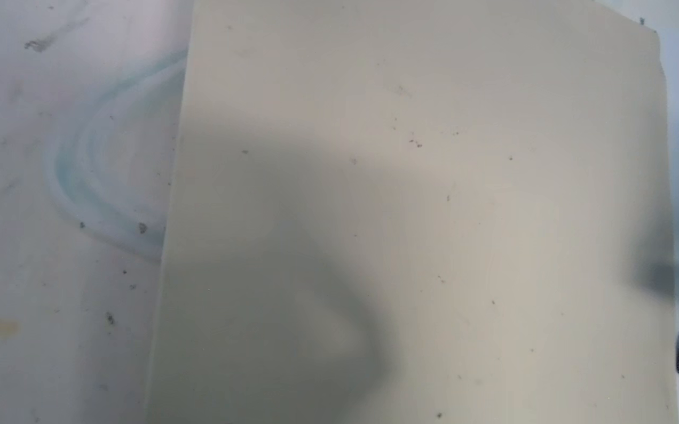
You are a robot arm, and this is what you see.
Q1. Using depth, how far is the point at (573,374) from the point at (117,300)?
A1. 18.6 centimeters

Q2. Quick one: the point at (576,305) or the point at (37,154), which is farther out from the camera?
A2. The point at (576,305)

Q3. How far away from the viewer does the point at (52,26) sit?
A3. 11.0 centimeters

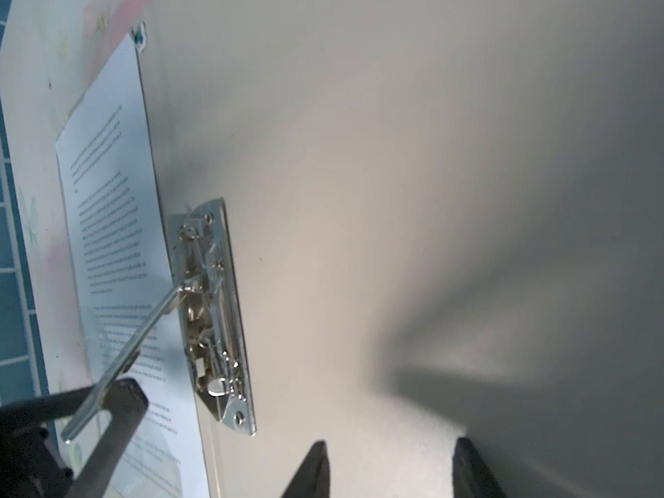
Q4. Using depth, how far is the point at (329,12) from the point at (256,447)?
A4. 16.8 centimeters

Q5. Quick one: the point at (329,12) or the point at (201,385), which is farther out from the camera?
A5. The point at (201,385)

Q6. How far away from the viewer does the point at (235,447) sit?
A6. 17.8 centimeters

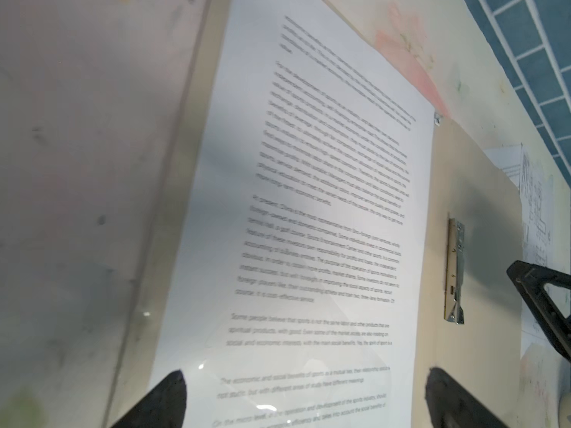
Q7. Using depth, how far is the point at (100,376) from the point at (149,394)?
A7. 2.2 centimeters

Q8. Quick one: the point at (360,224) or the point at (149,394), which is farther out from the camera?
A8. The point at (360,224)

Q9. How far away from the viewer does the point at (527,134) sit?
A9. 45.0 centimeters

